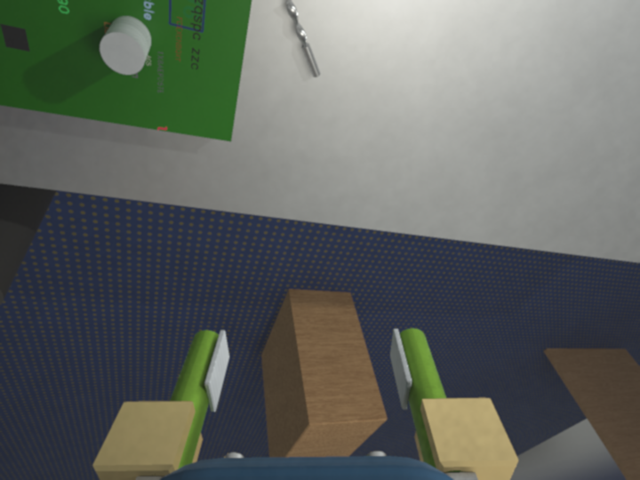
- Farther one, the book near <153, 97> or the cylinder near <125, 45>? Tell me briefly.
- The book is further.
- Which is at a greater distance from the camera, the point at <156, 332> or the point at <567, 303>? Tell me briefly.
- Farther: the point at <567, 303>
- Tell me the distance from the viewpoint to the point at <101, 402>. Round it. Tell me briefly.
- It's roughly 2.0 m from the lens.
- Tell me the distance from the camera to the point at <365, 414>. Round it. Tell me briefly.
- It's roughly 1.3 m from the lens.
- Which has more distance from the camera: the point at <442, 349> or the point at <629, 173>? Tell me briefly.
- The point at <442, 349>, I'd say.
